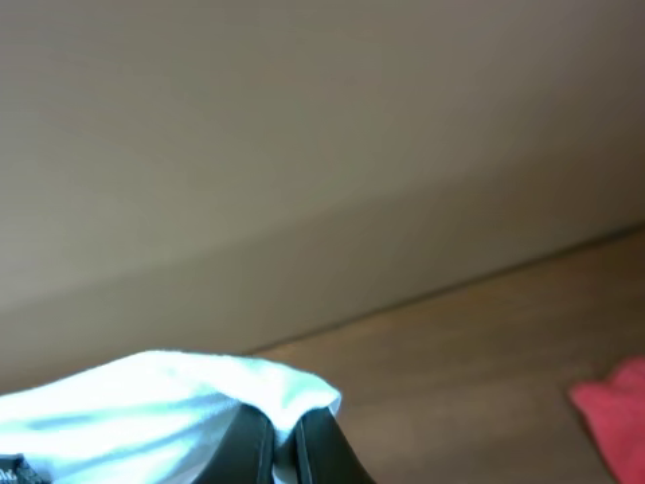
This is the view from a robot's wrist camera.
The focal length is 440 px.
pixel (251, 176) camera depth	34.6 centimetres.
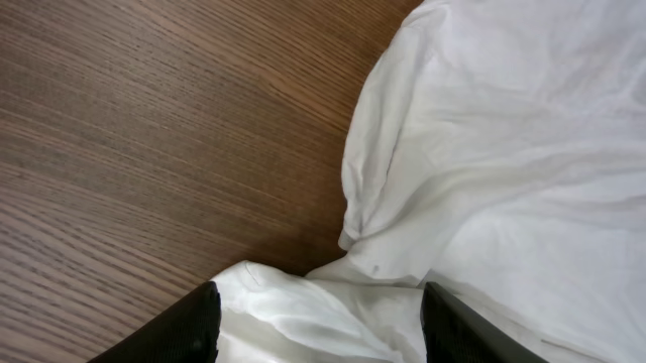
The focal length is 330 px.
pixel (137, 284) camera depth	20.2 centimetres.
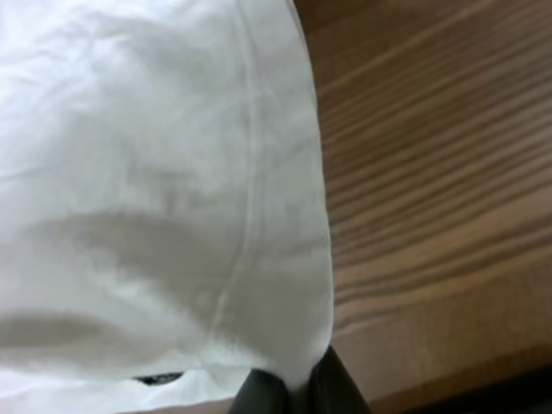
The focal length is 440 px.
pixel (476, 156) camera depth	23.0 centimetres.
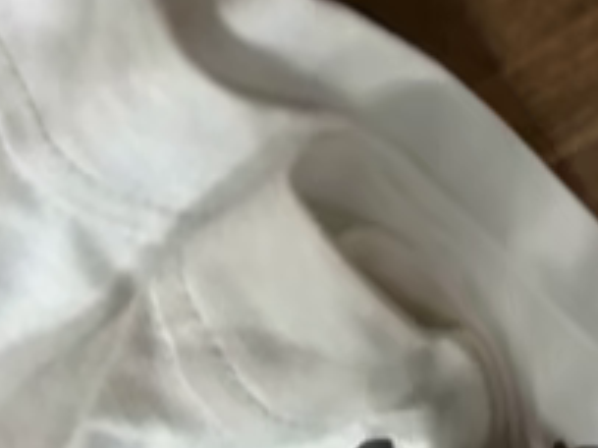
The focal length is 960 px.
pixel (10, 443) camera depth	12.9 centimetres.
